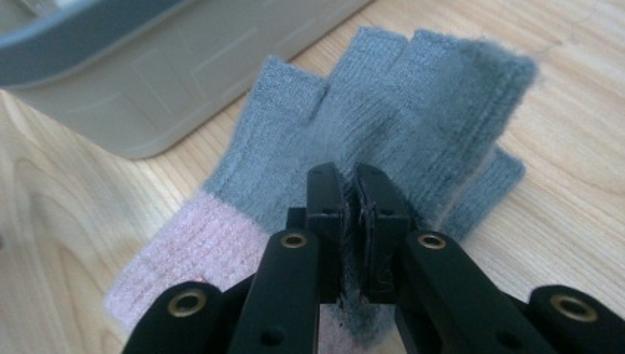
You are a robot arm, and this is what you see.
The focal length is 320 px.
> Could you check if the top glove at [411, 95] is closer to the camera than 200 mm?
Yes
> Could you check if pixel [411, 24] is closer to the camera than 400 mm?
Yes
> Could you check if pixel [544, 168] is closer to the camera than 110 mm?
No
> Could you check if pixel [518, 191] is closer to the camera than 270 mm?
Yes
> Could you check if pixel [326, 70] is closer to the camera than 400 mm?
Yes
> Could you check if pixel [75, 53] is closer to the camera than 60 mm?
No
